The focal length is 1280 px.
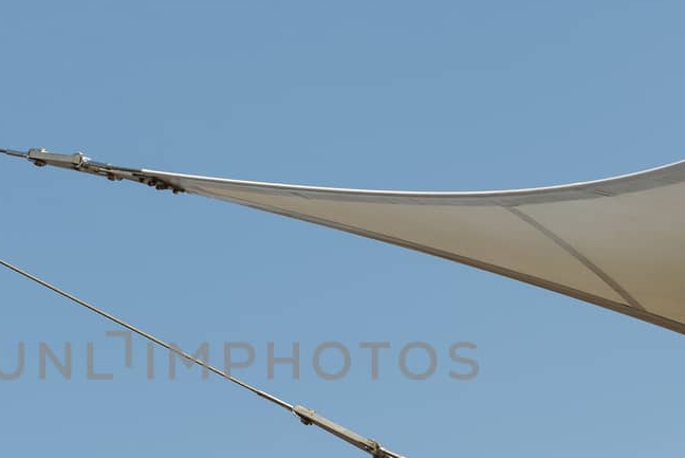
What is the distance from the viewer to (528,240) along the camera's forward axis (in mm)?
6844

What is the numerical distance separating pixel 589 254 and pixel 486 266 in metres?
0.86

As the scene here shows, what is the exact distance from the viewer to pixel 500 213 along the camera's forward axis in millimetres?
6515

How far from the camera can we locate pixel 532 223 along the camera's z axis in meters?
6.56

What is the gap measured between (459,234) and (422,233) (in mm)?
243

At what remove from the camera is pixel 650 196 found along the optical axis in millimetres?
5871

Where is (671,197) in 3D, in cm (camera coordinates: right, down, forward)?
(145, -13, 583)

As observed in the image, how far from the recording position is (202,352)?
23.7 ft

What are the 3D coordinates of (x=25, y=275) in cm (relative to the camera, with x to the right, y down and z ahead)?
(-161, 23, 641)

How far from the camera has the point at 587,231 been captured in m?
6.46

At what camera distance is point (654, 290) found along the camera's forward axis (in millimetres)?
6856

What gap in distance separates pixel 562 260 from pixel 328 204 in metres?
1.29

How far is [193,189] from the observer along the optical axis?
6.64 m

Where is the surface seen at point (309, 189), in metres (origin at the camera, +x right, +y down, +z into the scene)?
(-0.18, -0.20, 6.75)

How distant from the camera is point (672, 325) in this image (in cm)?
718
